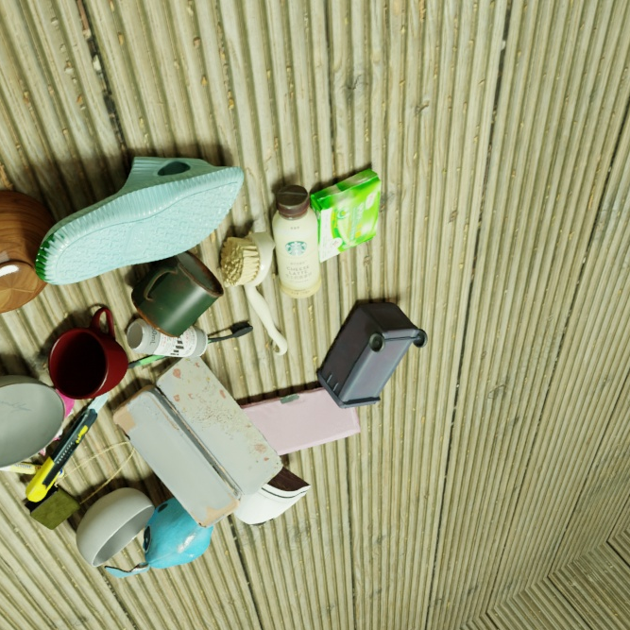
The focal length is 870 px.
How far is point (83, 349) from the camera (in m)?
1.026
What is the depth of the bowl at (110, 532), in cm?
133.4
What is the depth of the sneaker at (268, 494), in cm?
141.8
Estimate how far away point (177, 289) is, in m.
0.988
